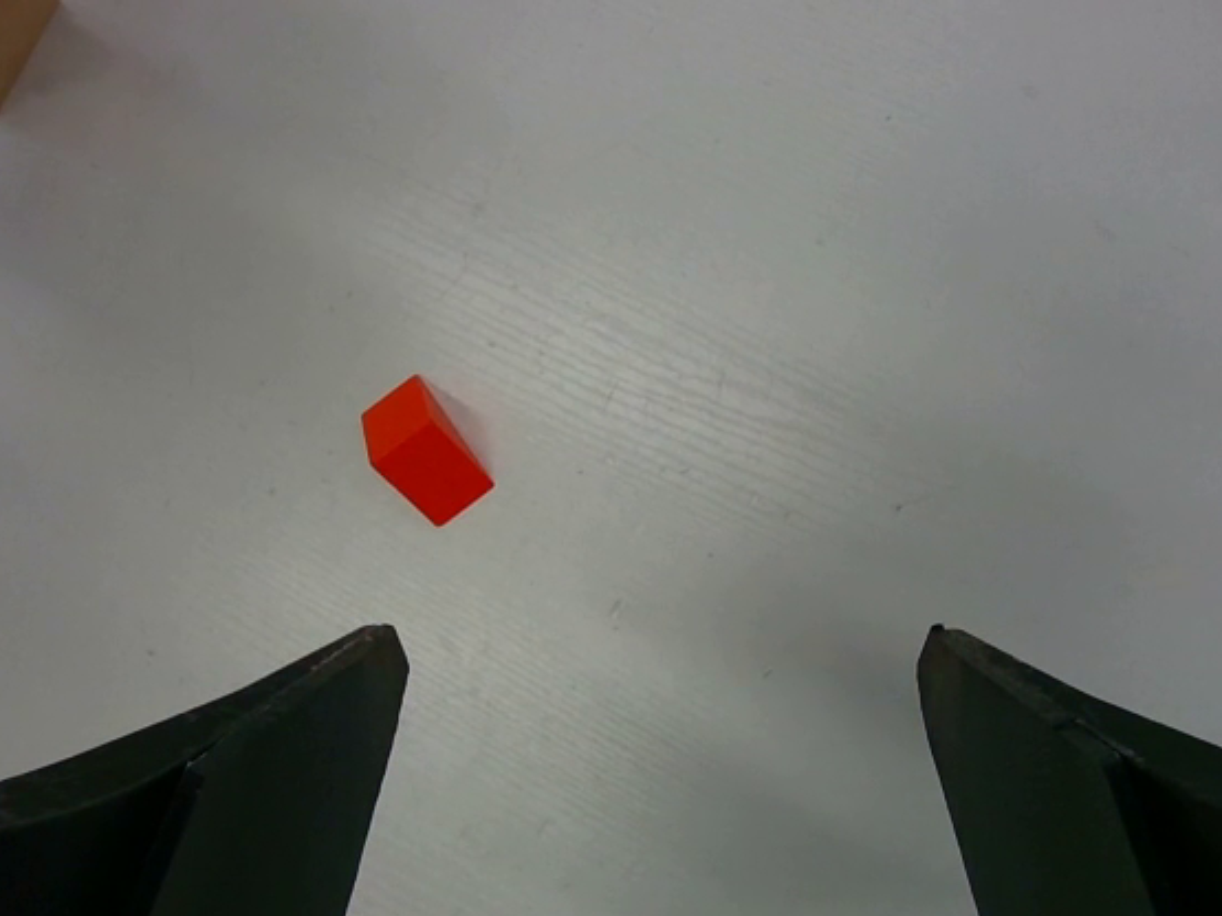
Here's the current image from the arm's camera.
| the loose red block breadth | 3 centimetres. |
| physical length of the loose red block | 5 centimetres. |
